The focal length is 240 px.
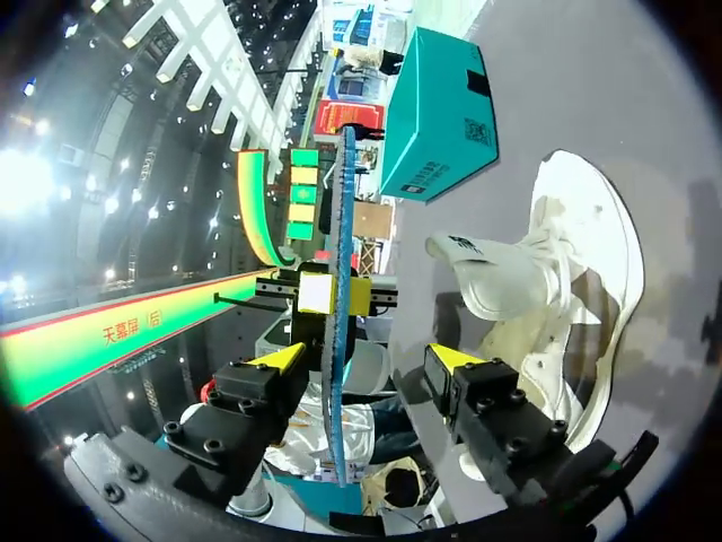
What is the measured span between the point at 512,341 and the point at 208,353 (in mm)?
8299

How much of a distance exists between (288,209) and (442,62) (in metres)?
7.568

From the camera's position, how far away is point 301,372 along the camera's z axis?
10.6 cm

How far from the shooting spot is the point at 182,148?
4.272 meters

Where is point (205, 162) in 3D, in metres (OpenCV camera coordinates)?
(-4.587, -2.797, 5.306)

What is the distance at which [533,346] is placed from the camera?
118mm

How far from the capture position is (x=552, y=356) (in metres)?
0.102

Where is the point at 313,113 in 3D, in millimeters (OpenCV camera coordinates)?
(-1859, -5107, 7099)

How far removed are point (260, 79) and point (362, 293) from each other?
31.916ft

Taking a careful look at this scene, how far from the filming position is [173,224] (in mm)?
4577

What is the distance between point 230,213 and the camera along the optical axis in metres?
6.876

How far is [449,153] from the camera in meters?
0.337

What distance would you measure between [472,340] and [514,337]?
24.1 cm

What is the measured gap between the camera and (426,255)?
63.8 cm

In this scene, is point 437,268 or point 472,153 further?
point 437,268

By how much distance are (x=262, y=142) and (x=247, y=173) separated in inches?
60.00

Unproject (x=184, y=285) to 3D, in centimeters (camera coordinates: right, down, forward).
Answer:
(-499.9, 69.3, 517.1)

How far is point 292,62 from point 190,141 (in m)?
5.107

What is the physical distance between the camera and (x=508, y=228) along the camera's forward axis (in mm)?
294

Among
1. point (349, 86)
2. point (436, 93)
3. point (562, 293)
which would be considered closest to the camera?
point (562, 293)

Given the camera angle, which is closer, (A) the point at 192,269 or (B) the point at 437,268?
(B) the point at 437,268

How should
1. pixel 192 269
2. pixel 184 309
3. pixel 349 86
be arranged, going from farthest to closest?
pixel 349 86
pixel 192 269
pixel 184 309

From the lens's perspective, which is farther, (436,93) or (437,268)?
(437,268)
